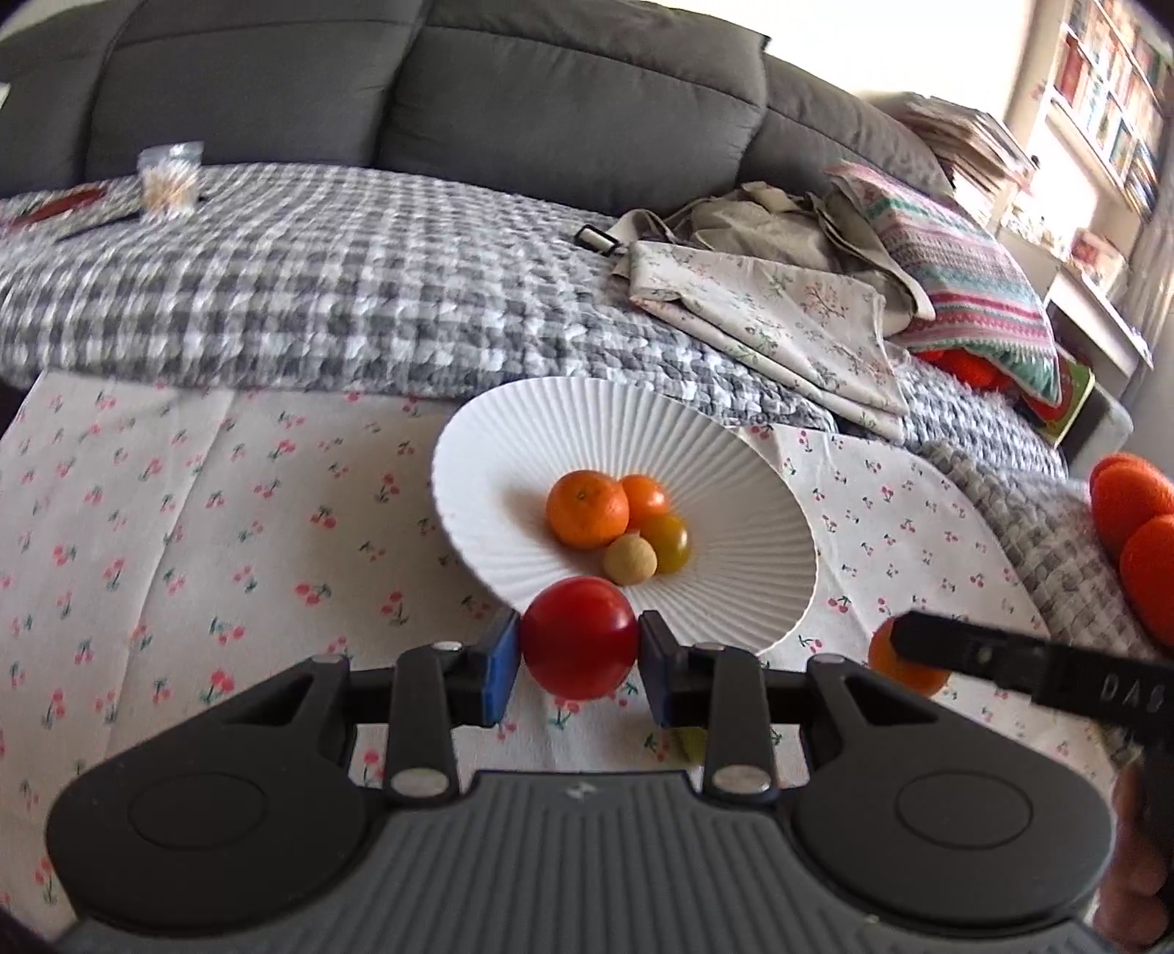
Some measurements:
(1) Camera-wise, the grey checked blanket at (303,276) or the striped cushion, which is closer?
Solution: the grey checked blanket
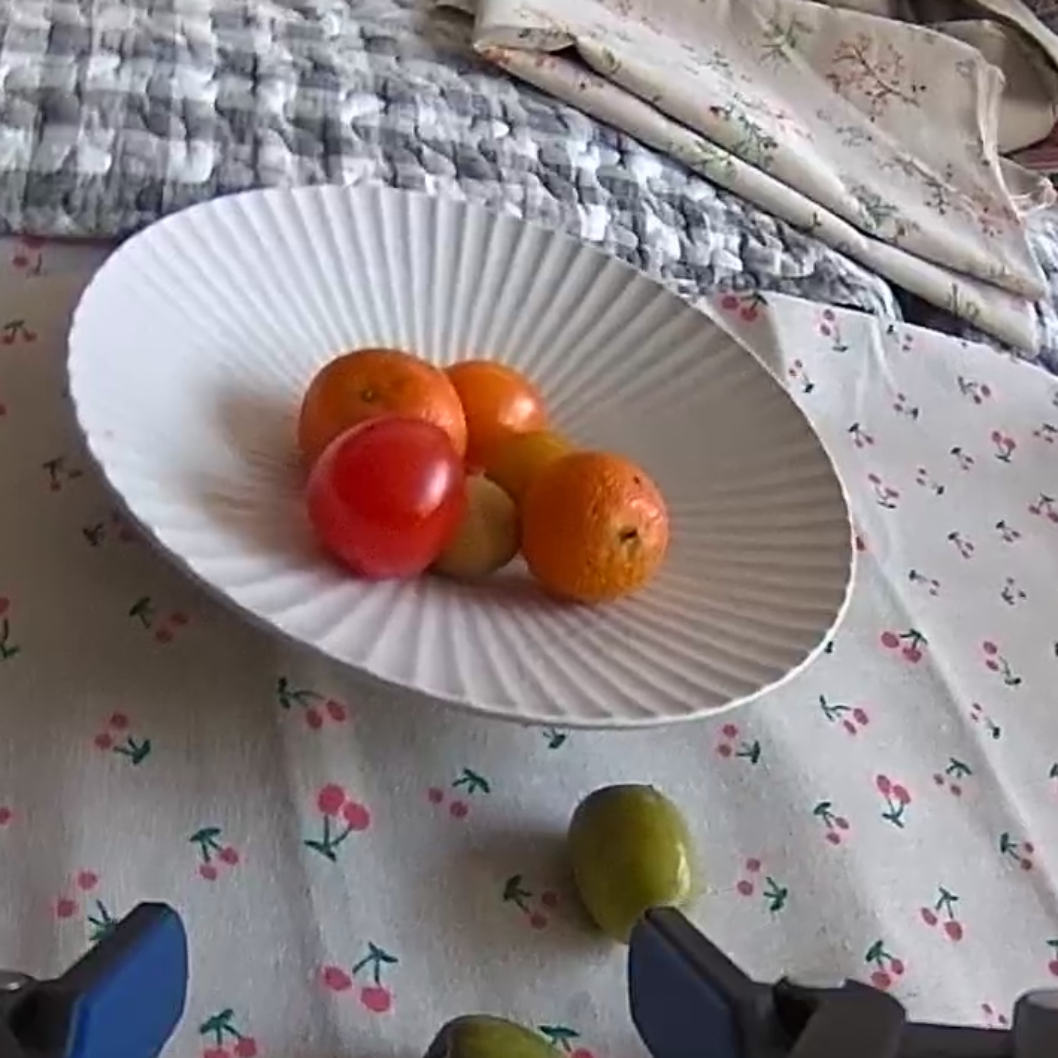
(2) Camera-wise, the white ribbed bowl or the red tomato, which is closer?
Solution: the red tomato
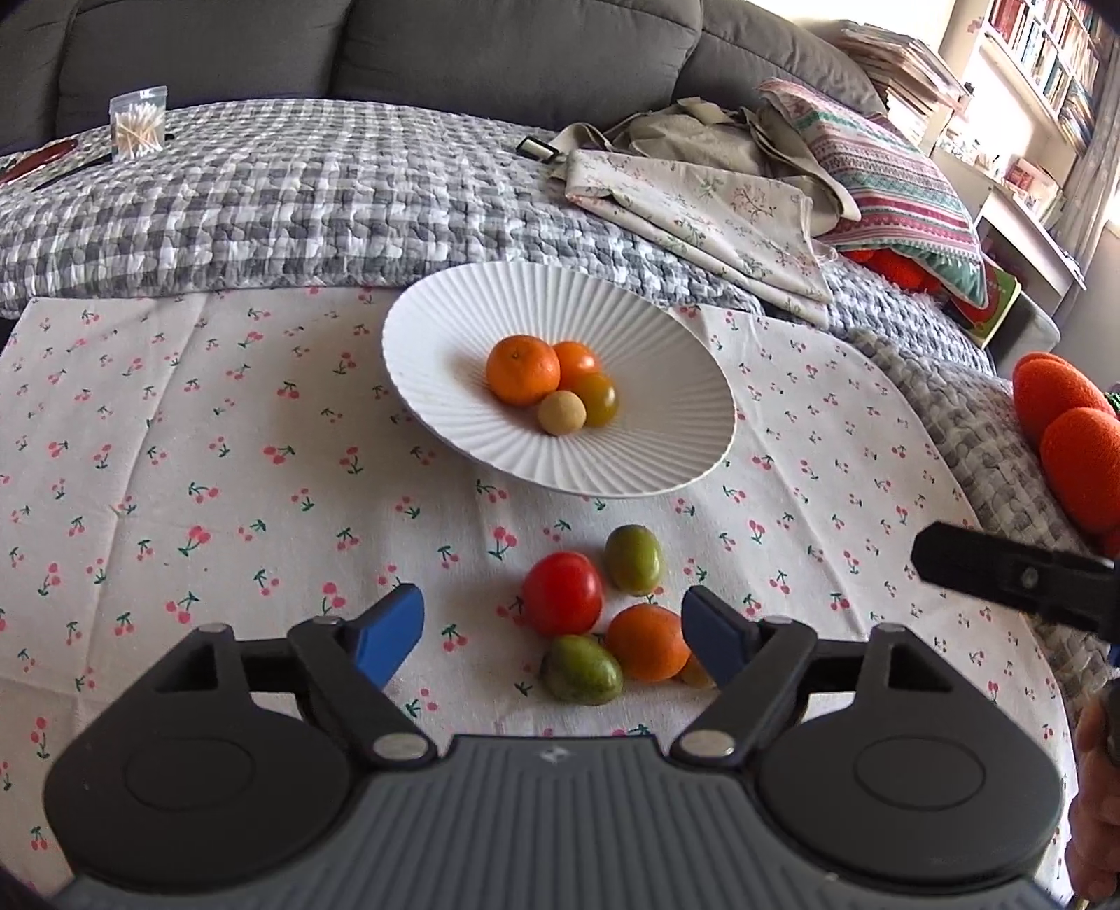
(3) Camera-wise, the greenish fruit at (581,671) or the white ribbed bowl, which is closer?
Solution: the greenish fruit
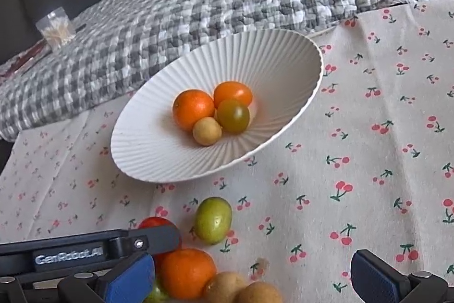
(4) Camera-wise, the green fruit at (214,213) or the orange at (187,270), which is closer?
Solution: the orange
